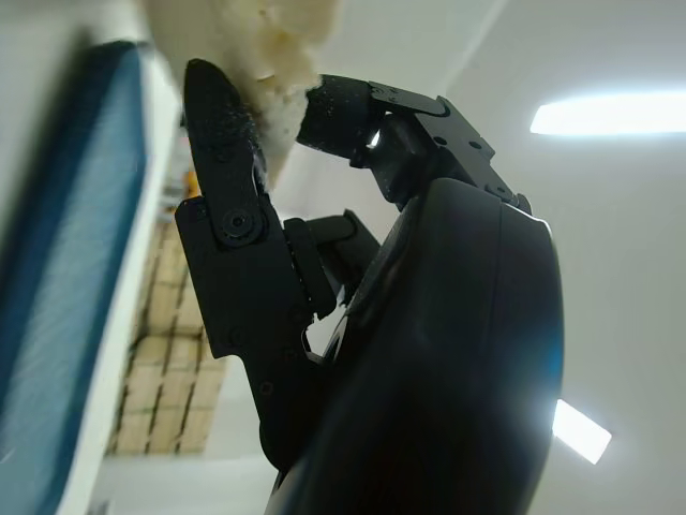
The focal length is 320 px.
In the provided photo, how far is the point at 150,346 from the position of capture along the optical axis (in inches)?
119.09

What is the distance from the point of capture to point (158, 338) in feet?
9.998

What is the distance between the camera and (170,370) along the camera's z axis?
9.955ft

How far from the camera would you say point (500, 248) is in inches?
2.50

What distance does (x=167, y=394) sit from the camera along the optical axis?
2990mm

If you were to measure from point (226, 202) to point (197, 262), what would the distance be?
15 mm

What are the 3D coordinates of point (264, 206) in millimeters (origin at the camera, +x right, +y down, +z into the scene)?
(-16, -11, 77)

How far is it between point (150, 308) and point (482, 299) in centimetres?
350.2

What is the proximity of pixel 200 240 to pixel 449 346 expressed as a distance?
5.6 cm

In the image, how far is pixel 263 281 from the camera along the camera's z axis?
72mm

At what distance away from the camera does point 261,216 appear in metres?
0.075

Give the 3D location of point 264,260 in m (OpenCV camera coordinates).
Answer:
(-0.015, 0.002, 0.073)

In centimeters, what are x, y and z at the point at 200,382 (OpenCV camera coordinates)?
(-123.1, 123.3, 303.5)

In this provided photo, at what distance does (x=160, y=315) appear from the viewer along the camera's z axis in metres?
3.070

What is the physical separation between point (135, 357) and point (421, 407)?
11.805ft

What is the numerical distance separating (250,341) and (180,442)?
355.5cm

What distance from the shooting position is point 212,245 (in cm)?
7.3

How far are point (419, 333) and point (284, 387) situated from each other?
0.106ft
